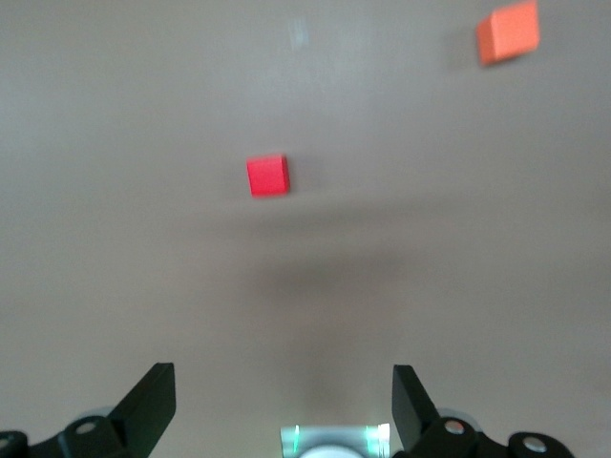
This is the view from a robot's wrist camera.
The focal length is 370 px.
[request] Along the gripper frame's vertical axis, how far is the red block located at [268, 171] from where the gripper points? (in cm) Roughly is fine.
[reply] 12 up
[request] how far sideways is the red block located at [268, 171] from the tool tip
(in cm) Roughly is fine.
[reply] 4 to the left
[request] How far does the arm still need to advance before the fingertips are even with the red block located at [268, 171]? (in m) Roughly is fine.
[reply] 0.34
